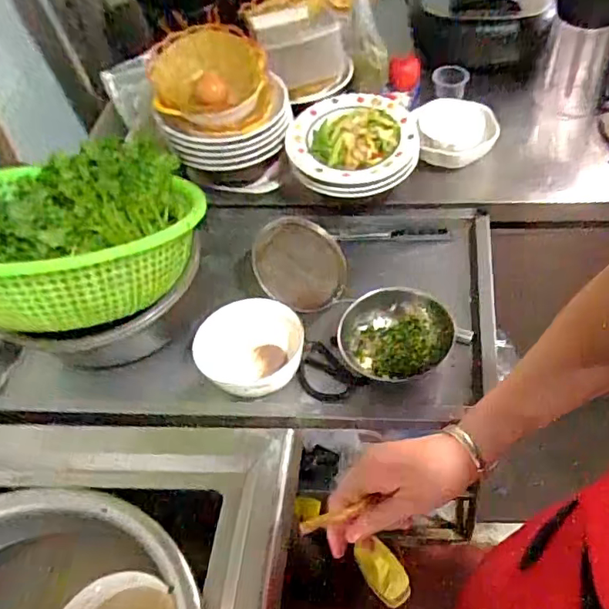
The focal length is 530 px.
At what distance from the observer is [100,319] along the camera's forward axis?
0.749m

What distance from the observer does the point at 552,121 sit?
109.7cm

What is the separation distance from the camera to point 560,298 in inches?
39.83

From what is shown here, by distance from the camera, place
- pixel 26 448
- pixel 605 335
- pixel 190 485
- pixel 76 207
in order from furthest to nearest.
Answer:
pixel 76 207, pixel 26 448, pixel 190 485, pixel 605 335

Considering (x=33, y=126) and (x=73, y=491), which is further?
(x=33, y=126)

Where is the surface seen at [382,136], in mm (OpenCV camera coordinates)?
(142, -275, 919)

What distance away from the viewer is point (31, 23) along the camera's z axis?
128.9 centimetres

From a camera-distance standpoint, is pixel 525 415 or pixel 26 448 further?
pixel 26 448

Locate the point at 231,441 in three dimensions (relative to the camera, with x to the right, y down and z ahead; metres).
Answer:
(-0.091, 0.189, 0.725)

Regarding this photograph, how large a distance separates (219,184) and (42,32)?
1.884ft

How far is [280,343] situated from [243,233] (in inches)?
12.58

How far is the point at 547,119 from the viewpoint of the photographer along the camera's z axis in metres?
1.096

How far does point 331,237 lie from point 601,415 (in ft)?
2.066

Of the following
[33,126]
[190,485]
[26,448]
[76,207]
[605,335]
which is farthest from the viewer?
[33,126]

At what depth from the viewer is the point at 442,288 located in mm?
897

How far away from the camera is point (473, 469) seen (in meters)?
0.377

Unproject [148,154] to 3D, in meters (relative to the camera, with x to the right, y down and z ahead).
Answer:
(-0.226, -0.222, 0.924)

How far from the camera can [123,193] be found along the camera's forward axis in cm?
89.7

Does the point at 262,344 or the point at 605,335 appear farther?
the point at 262,344

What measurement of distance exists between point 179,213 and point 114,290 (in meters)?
0.230

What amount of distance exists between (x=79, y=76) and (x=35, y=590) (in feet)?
3.617

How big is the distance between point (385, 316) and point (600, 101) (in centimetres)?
72.6

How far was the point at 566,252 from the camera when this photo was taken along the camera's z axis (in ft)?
3.216
